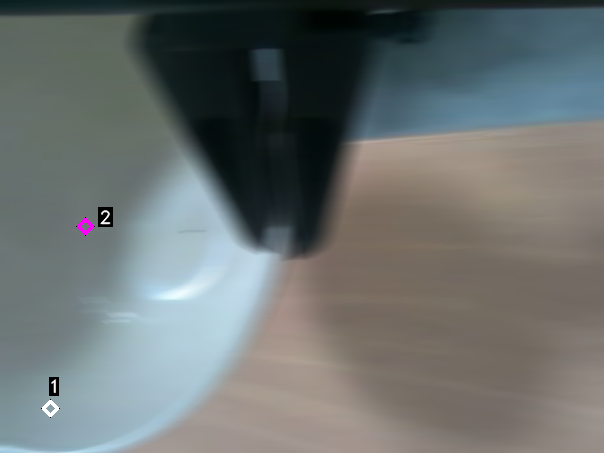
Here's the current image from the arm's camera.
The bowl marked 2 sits 17.4 cm from the camera.
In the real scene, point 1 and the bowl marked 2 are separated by 7.1 cm, point to point.
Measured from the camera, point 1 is 13.5 cm away.
